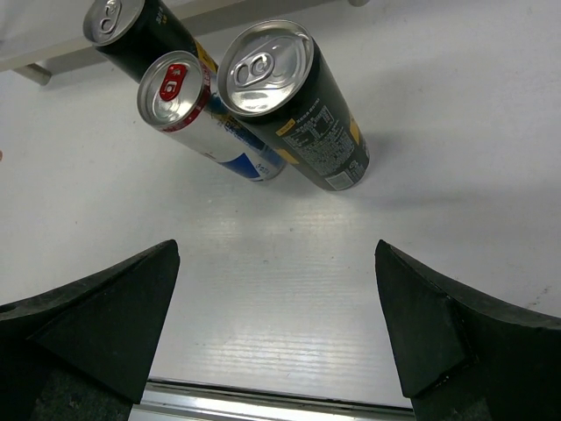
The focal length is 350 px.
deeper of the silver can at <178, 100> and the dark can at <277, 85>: silver can
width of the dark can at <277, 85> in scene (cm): 5.4
